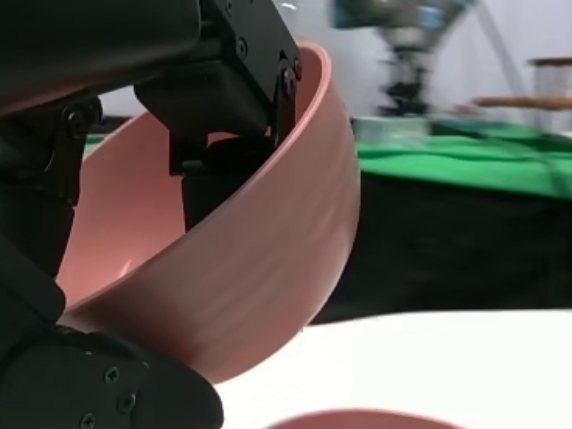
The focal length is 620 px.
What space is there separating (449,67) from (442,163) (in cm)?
118.2

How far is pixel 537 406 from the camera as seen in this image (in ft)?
1.33

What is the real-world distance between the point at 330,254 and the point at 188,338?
0.04m

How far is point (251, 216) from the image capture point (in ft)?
0.40

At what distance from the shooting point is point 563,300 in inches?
39.06

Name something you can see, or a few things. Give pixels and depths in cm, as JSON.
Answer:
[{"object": "held bowl", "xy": [227, 241], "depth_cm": 12.2}, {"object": "green-covered bench", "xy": [546, 170], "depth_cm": 96.0}]

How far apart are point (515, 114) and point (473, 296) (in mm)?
755

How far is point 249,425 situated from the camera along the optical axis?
1.191 ft

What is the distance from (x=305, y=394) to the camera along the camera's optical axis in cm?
40.5

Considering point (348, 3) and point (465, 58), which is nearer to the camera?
point (348, 3)

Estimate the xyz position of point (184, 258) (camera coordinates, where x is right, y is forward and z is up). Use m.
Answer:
(-0.020, 0.118, -0.009)

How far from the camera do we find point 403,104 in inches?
55.19

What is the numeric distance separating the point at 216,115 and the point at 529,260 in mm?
921

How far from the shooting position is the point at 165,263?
117mm

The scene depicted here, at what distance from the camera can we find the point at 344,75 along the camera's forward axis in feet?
6.54

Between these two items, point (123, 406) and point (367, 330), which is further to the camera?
point (367, 330)

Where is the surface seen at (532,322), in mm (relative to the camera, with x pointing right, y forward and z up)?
(210, 556, -93)

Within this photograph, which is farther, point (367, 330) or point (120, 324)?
point (367, 330)
